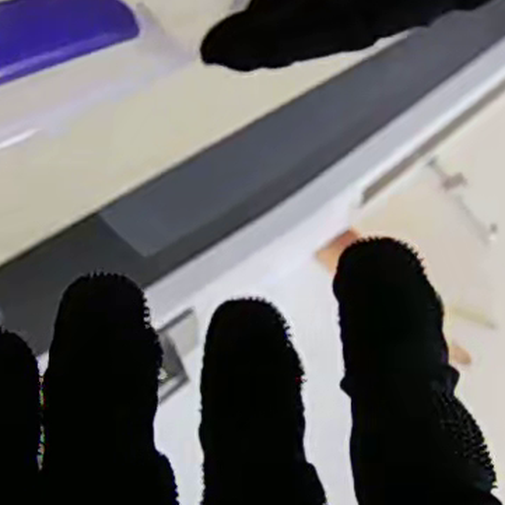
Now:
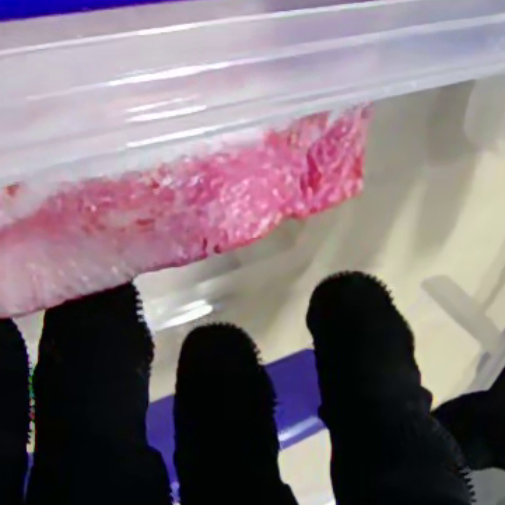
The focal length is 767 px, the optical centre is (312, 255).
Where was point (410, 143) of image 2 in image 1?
out of view
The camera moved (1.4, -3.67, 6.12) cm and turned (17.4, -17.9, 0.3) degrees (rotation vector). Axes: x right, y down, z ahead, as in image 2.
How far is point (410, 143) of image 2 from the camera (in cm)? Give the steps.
In image 1: out of view, so can't triangulate
Depth ≈ 23.3 cm
